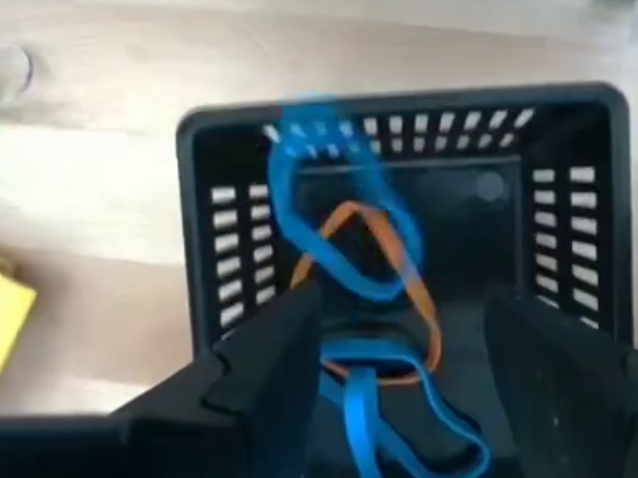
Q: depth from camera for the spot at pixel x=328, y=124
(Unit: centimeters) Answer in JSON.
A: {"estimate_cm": 14.0}
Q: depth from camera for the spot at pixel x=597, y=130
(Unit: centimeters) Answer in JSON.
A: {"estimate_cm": 12.9}
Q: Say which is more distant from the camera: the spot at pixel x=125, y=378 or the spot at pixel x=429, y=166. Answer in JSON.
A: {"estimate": "spot at pixel x=125, y=378"}
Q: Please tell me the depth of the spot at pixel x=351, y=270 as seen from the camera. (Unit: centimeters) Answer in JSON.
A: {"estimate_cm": 18.3}
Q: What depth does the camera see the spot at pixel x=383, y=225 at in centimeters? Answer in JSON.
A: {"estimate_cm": 17.6}
